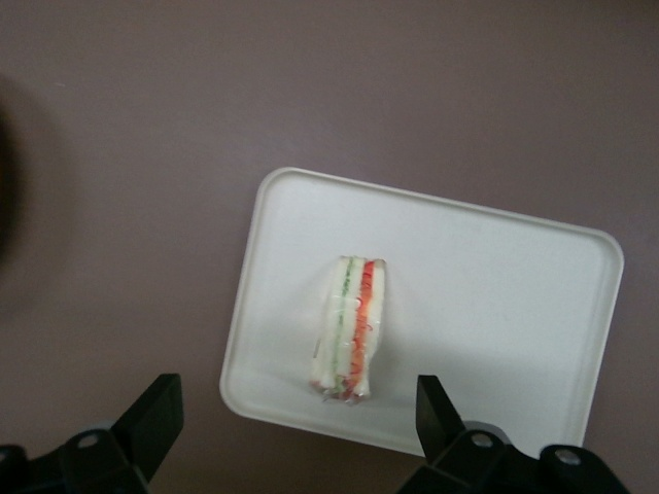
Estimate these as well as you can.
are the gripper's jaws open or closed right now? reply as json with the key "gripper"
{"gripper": "open"}
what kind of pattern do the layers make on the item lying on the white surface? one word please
striped
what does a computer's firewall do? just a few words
filters network traffic
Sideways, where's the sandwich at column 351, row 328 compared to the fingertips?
30 mm to the right
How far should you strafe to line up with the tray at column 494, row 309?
180 mm to the right
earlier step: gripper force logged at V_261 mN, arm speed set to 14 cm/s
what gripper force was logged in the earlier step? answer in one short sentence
the gripper force was logged at V_261 mN.
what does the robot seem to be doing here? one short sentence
it seems to be picking up or placing a wrapped sandwich on a white tray.
